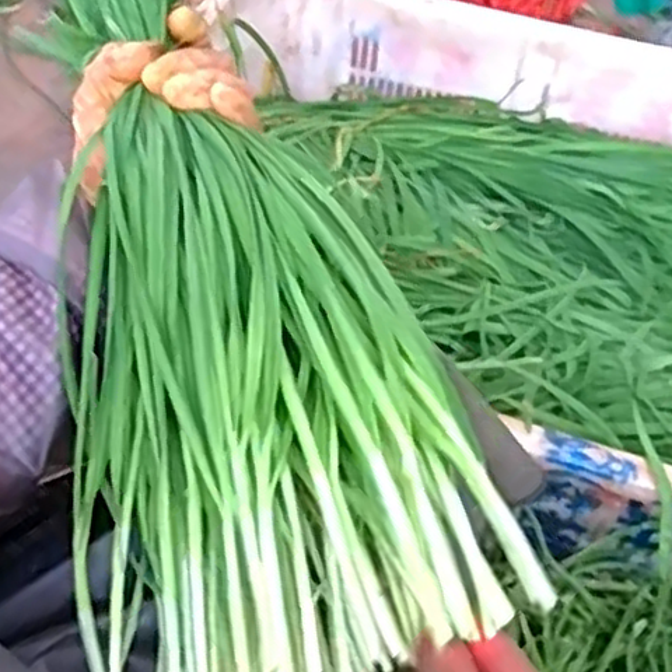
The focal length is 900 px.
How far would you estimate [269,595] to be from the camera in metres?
0.357

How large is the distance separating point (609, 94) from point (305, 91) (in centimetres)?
33.3

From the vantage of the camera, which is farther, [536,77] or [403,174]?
[536,77]

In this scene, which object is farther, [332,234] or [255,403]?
[332,234]

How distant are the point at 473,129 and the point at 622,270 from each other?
0.772 ft

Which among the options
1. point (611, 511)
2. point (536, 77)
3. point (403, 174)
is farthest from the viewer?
point (536, 77)

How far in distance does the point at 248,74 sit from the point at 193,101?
1.910 feet

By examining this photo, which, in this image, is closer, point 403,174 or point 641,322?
point 641,322

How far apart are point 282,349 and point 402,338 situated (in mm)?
53

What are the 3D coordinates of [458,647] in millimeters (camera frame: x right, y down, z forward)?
(50, 127, 379)

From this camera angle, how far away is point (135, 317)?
1.341 feet

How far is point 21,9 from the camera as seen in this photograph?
1.359 m

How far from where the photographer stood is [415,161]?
864mm

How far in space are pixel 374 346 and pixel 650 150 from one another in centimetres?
60.1

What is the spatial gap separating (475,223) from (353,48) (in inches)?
11.29

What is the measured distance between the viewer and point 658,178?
33.01 inches

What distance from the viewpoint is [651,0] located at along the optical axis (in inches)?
56.17

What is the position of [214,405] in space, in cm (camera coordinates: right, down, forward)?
(-5.0, 2.8, 37.0)

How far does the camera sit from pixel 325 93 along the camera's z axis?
101.8 cm

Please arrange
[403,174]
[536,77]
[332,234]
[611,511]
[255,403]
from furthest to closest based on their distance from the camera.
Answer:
[536,77], [403,174], [611,511], [332,234], [255,403]

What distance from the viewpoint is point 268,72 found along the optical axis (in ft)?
3.304

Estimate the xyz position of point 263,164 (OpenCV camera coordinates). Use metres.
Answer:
(-0.035, -0.082, 0.426)

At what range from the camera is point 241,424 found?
36.3cm
